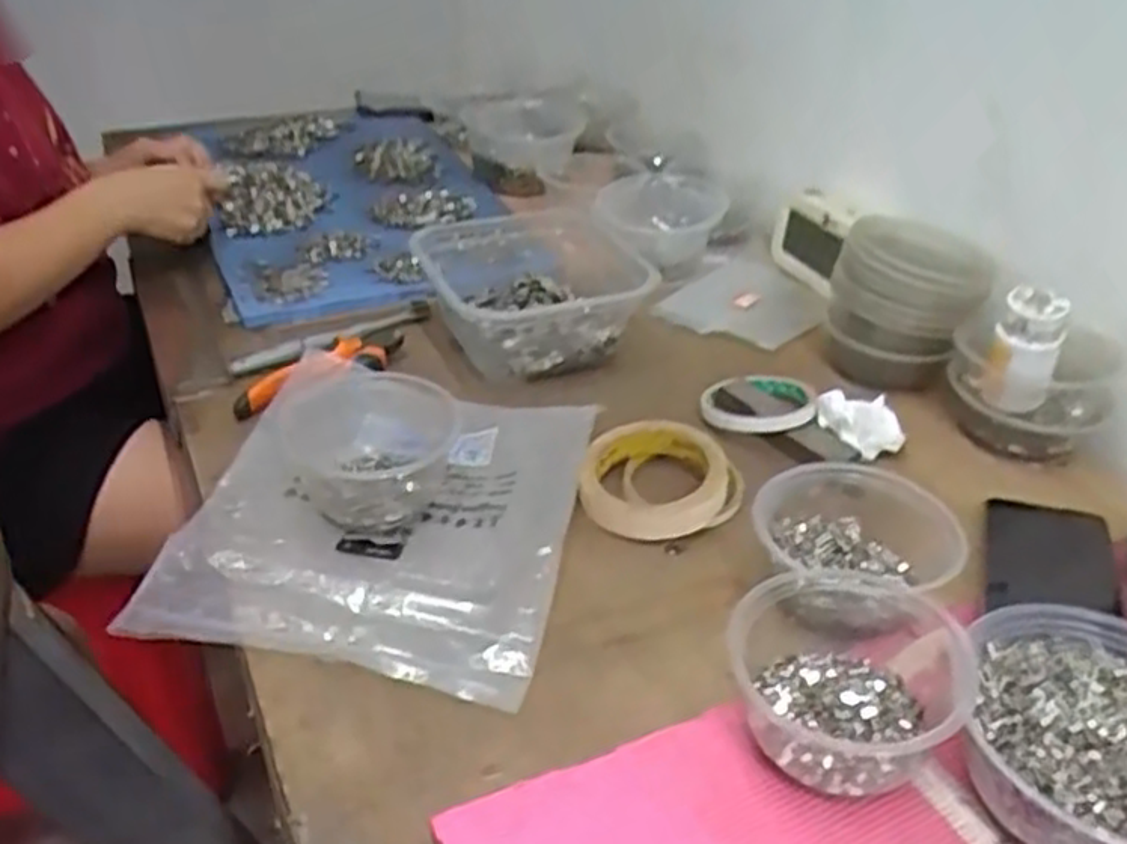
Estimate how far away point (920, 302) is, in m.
0.730
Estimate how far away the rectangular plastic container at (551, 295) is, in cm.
84.0
